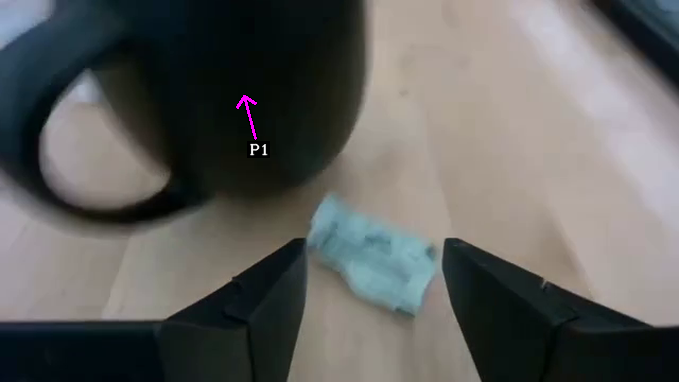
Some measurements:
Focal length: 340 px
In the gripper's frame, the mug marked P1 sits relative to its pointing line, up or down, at 4.8cm up.
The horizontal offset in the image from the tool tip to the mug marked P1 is 3.7cm left.
